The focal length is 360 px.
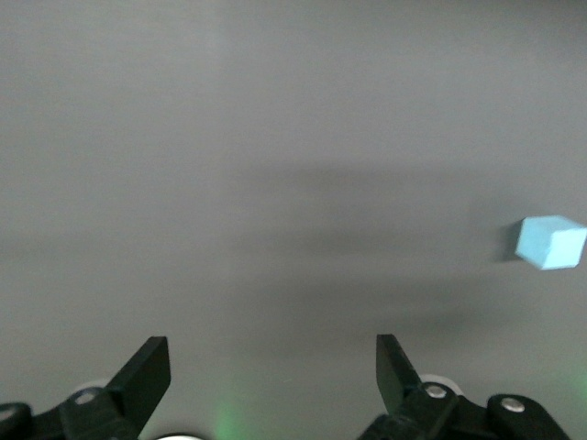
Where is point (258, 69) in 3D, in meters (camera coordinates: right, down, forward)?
(-0.047, -0.191, 0.438)

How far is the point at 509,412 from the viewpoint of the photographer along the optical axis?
9.3cm

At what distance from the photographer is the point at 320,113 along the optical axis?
0.465 metres

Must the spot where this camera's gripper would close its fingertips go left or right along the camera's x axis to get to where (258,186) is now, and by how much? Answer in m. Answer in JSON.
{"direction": "left", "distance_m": 0.042}

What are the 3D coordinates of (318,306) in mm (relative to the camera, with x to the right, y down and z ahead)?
(36, 133, 572)

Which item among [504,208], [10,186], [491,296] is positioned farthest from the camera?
[491,296]

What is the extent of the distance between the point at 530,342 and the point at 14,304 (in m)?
0.864

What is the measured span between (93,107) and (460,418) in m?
0.485

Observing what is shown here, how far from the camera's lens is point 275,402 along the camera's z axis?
0.634 m

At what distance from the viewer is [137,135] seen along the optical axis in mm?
448

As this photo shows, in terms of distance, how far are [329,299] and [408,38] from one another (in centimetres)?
38.7

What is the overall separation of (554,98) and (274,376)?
1.989 feet

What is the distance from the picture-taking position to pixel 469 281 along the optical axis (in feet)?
1.937

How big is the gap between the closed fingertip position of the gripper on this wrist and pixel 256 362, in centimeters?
46.9

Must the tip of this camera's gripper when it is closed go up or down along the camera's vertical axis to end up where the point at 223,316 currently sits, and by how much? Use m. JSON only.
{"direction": "down", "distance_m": 0.084}

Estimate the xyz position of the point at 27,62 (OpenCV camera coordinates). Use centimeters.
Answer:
(-30.9, -18.6, 40.6)

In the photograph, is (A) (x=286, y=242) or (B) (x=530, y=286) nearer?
(A) (x=286, y=242)

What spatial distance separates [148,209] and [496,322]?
61.0 cm

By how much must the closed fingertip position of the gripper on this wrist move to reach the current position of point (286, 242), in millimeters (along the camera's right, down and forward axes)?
(-4, -35, 361)

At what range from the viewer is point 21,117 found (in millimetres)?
426

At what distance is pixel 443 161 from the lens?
51.0 centimetres

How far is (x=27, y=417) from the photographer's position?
100mm

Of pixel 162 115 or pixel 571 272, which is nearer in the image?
pixel 162 115

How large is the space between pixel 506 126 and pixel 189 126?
439 mm

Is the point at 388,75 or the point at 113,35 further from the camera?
the point at 388,75

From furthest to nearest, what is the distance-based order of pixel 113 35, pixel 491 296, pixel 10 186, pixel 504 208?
pixel 491 296 → pixel 504 208 → pixel 10 186 → pixel 113 35

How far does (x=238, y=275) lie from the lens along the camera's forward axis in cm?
53.5
